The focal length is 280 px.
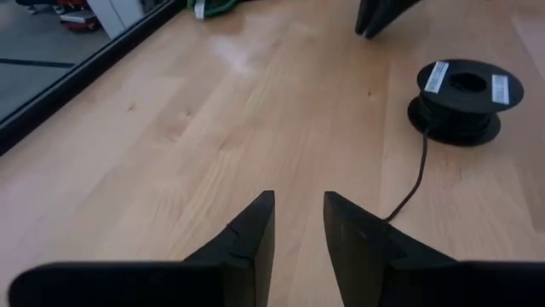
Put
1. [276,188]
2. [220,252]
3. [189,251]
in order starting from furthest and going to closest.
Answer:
1. [276,188]
2. [189,251]
3. [220,252]

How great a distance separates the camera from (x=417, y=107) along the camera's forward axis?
9.24 inches

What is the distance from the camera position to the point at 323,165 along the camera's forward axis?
0.685 feet

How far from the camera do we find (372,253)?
6.4cm

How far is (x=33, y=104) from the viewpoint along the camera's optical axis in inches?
11.30

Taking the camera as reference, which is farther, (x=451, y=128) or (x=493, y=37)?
(x=493, y=37)

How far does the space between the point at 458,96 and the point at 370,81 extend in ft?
0.306

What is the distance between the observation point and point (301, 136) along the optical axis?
0.233 m

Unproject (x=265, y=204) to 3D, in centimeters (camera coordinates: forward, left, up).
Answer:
(9.1, 0.3, -1.6)

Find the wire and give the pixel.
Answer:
(420, 175)

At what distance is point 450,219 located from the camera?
16.9 cm

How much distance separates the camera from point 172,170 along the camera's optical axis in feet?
0.734

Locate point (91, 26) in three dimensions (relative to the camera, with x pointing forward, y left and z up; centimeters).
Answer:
(266.0, 178.2, 126.4)

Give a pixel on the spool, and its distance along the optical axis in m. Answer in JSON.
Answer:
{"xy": [464, 98], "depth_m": 0.190}

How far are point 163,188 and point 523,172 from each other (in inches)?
10.09

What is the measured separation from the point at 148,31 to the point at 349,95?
329 millimetres

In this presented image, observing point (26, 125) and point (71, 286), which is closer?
point (71, 286)

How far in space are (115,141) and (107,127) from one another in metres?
0.027

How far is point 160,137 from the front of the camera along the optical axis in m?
0.253
